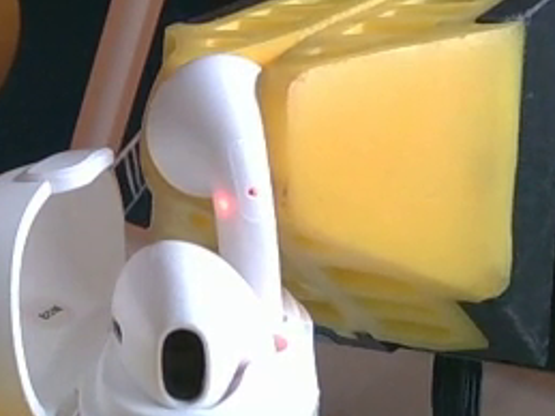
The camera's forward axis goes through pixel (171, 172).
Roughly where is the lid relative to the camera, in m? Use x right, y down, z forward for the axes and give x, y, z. (-0.014, 0.009, 0.070)
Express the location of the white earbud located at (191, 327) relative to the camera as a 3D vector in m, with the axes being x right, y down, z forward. (0.002, 0.013, 0.069)
